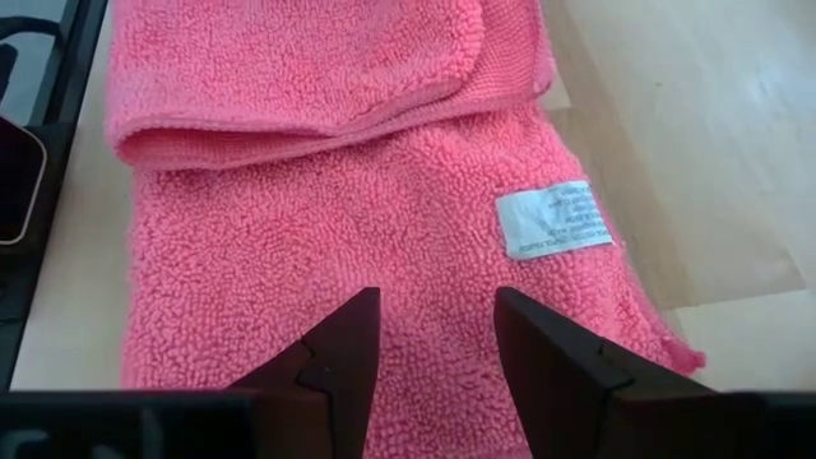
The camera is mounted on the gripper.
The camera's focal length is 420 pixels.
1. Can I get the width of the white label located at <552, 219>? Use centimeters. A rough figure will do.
2 cm
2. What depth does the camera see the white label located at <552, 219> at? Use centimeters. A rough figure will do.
11 cm
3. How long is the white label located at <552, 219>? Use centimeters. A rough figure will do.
3 cm
